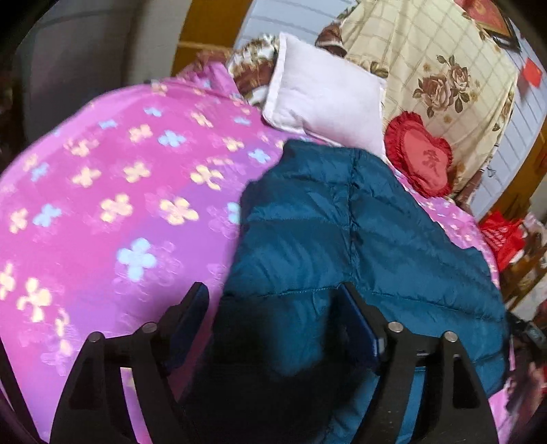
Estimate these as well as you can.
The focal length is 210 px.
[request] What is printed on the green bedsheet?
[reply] The bedsheet is pink rather than green, and it has small flowers printed on it.
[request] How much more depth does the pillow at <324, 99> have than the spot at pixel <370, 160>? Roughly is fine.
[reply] 251 mm
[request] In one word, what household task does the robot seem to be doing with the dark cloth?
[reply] Folding
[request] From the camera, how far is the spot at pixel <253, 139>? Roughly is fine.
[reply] 367 mm
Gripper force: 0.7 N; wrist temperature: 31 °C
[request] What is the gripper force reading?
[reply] 0.7 N
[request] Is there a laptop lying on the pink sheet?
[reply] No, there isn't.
